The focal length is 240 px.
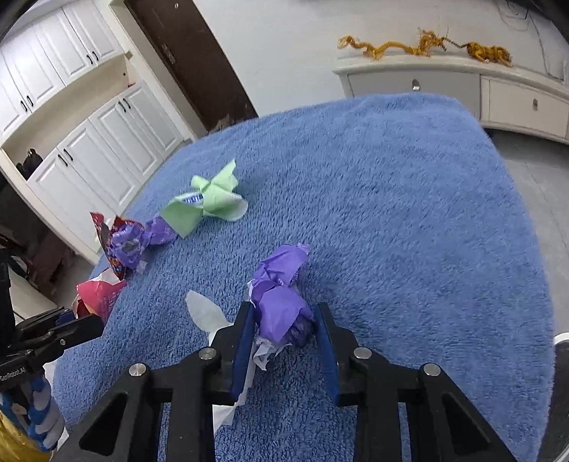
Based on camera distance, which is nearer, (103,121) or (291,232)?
(291,232)

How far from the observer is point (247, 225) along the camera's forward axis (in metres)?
0.212

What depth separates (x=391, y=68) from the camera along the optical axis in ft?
2.252

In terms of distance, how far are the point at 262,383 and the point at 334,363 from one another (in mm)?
67

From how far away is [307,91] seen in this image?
116.8 centimetres

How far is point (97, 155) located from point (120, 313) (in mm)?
1849

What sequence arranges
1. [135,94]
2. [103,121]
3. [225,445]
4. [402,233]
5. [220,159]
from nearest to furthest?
[225,445], [402,233], [220,159], [103,121], [135,94]

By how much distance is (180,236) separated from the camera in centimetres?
24.9

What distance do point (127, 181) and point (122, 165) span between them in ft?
0.494

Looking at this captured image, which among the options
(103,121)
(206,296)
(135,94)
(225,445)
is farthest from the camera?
(135,94)

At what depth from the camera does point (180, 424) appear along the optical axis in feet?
0.134

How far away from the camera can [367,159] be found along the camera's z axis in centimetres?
20.7

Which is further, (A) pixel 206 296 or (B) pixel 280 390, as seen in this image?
(A) pixel 206 296

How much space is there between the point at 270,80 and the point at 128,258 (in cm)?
131.5

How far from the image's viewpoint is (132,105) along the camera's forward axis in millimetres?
1579

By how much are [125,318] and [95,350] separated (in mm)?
79

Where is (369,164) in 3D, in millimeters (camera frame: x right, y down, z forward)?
(78, -62, 201)

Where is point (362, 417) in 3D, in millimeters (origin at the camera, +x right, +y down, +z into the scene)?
(23, 52, 48)

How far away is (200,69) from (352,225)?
7.566ft

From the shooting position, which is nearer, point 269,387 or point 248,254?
point 269,387

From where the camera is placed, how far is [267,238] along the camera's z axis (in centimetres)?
19.0

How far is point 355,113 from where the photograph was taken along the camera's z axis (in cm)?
27.5

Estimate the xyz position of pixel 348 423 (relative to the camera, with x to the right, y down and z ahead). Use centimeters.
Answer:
(3.2, 9.4, 8.4)
